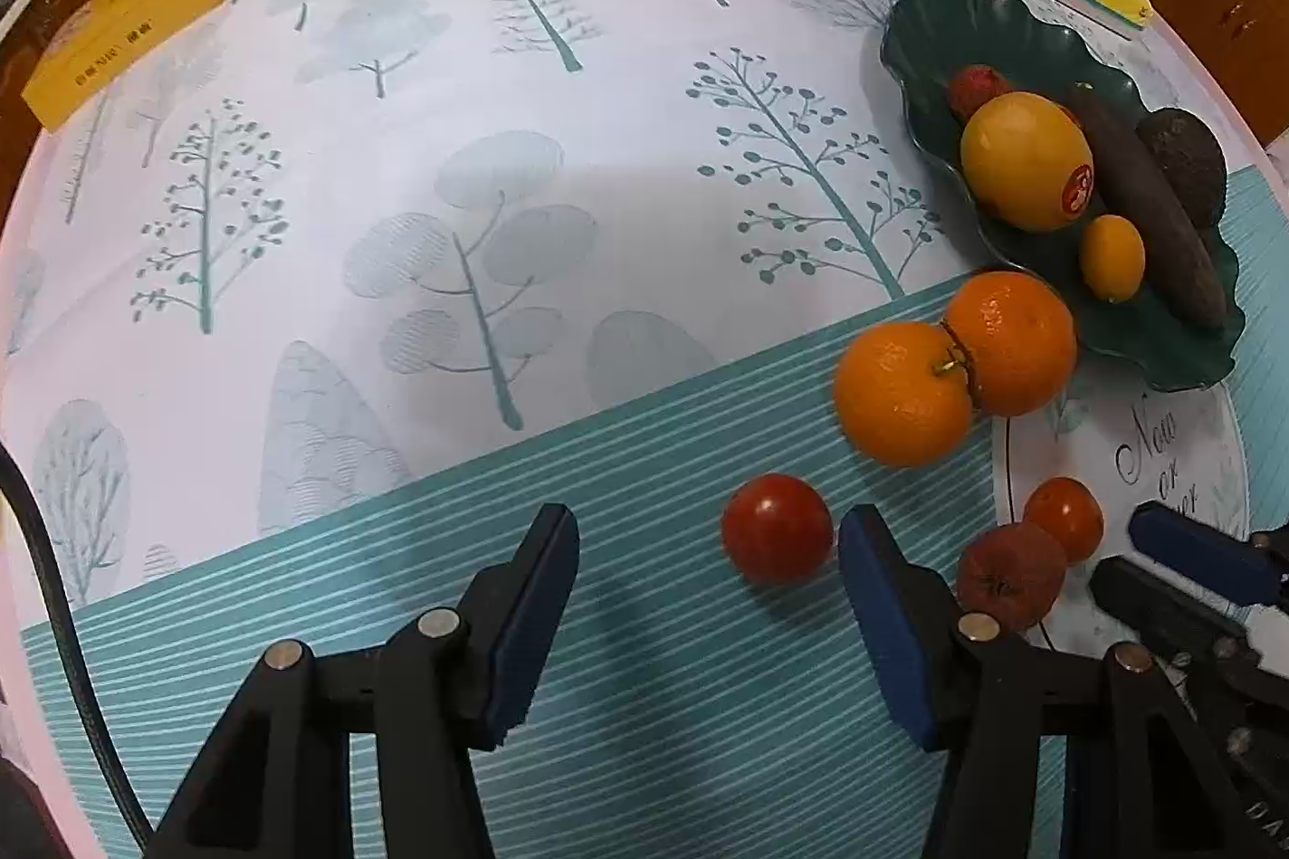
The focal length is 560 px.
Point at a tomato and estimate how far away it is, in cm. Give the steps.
Location: (777, 529)
Edge pixels: (777, 473), (777, 580)
Span in pixels = 580 − 473 = 107 px
Real span ≈ 2.6 cm
Depth = focal length × real span / span in pixels = 560 × 2.6 / 107 = 13.6 cm
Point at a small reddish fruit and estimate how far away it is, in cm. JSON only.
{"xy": [1013, 569], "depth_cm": 12.8}
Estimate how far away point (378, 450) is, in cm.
13.6
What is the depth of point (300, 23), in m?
0.19
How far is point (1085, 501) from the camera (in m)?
0.14
